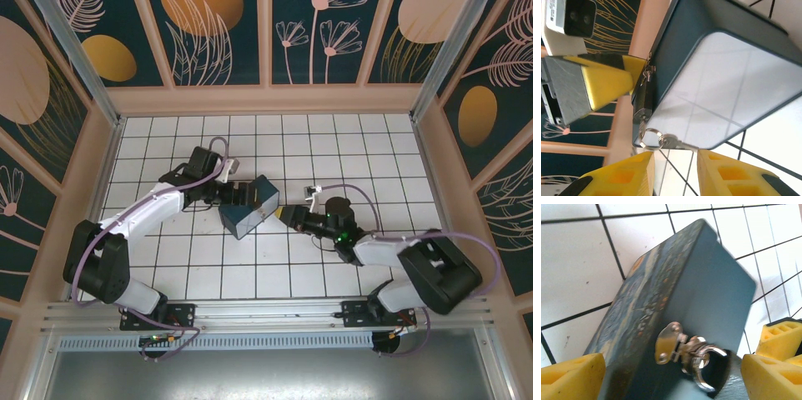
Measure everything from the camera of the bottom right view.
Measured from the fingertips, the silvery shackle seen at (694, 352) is 14 millimeters away.
